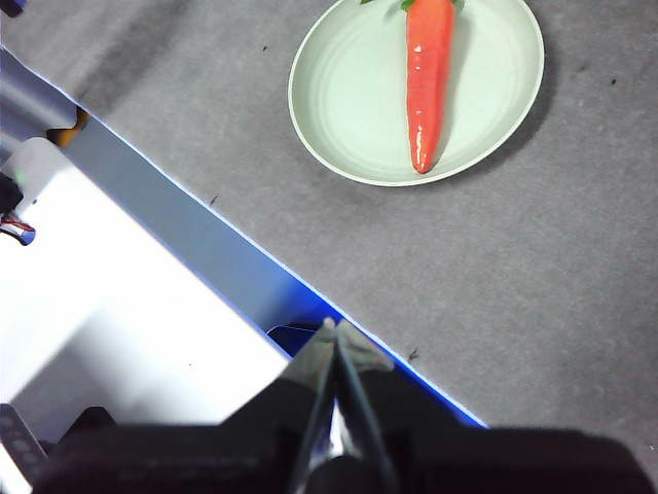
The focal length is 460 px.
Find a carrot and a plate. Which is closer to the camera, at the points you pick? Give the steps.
Carrot: pixel (430, 76), depth ≈ 34.9 cm
Plate: pixel (350, 97), depth ≈ 40.0 cm
Comparison: 34.9 < 40.0
Closer: carrot
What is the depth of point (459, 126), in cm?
36.2
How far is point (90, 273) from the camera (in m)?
0.446
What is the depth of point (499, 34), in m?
0.370
